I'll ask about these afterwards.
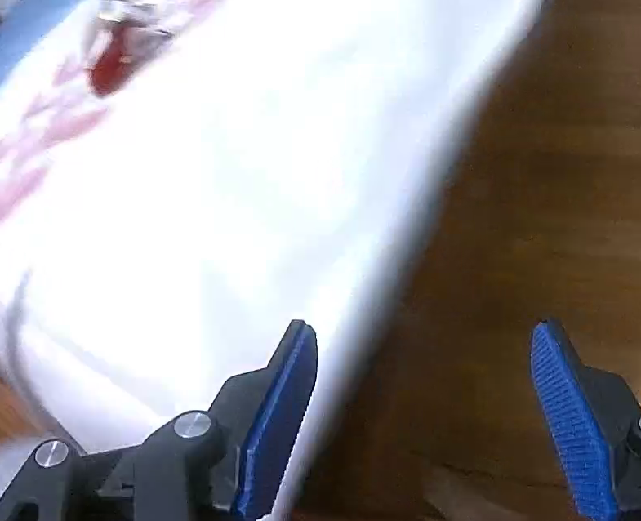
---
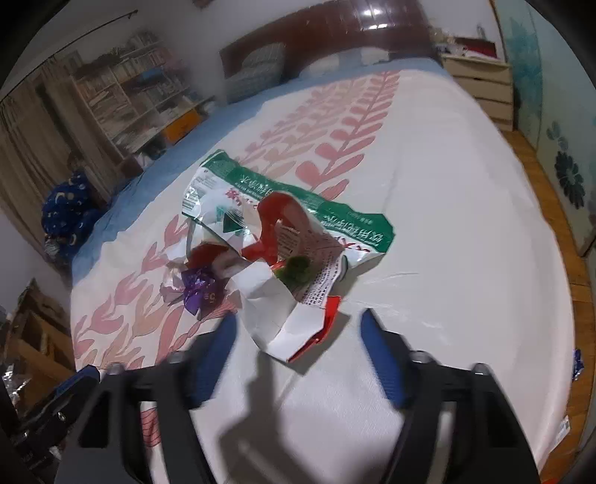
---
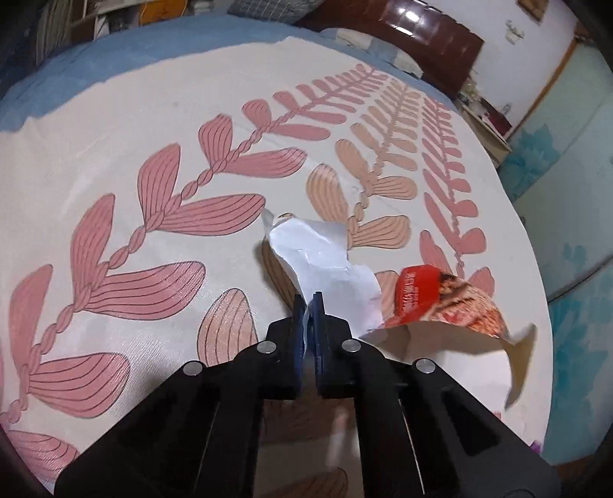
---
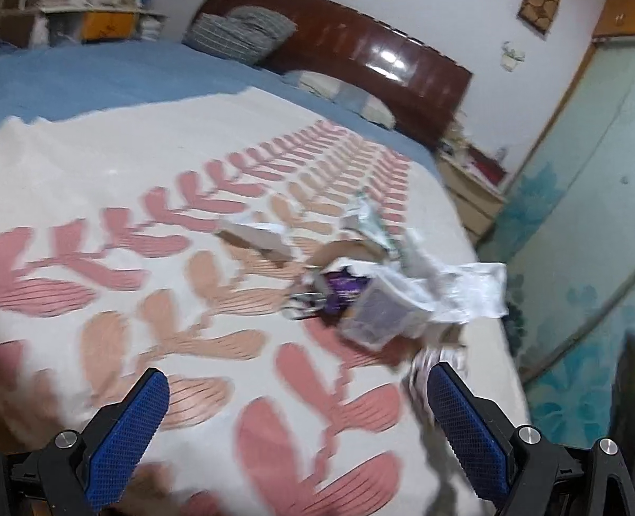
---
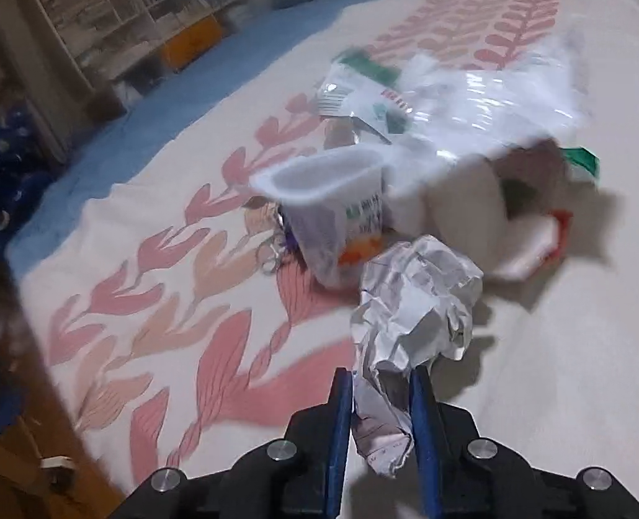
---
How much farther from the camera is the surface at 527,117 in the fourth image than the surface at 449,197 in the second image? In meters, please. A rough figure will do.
1.63 m
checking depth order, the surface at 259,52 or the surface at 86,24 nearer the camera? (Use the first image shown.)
the surface at 259,52
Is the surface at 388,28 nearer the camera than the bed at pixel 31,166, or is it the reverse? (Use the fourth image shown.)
the bed at pixel 31,166
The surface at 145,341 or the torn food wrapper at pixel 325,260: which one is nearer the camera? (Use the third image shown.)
the surface at 145,341
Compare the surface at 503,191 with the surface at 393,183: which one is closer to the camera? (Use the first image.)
the surface at 393,183
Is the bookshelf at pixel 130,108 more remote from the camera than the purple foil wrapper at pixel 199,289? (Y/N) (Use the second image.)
Y
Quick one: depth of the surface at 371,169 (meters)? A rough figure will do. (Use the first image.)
0.22 m
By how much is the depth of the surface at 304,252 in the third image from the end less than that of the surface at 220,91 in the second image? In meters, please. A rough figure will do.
1.74 m
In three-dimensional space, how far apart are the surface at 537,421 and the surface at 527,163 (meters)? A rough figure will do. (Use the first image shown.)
0.43 m
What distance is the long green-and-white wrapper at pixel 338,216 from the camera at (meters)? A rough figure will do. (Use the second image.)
0.18 m
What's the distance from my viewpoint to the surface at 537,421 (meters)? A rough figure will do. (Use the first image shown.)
0.58 m
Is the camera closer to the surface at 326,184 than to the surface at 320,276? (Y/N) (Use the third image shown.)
N
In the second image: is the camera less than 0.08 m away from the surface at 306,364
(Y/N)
N
